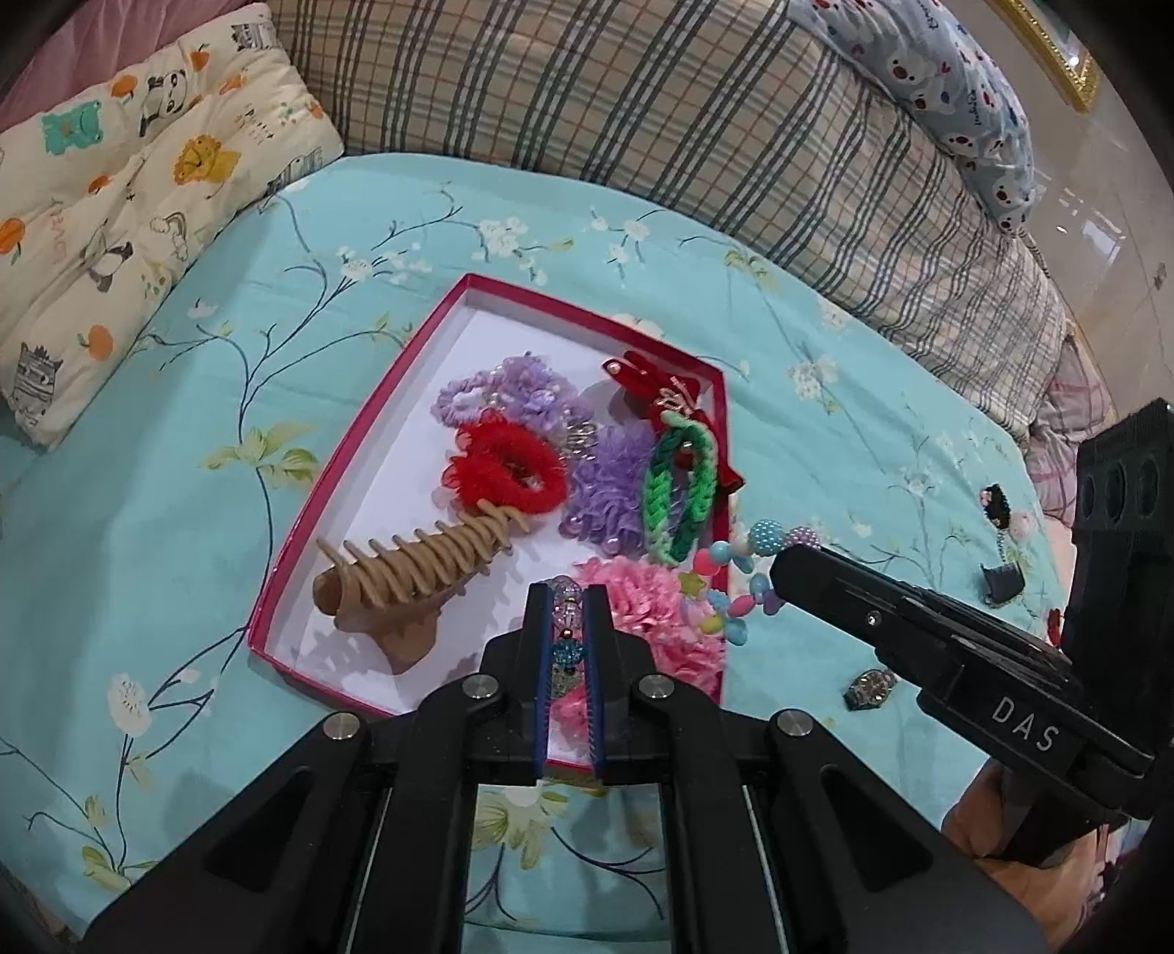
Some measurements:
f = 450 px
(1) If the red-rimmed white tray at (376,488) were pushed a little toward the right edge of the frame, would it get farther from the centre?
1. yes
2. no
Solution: 2
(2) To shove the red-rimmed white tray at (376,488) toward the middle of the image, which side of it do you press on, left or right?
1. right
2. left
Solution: 2
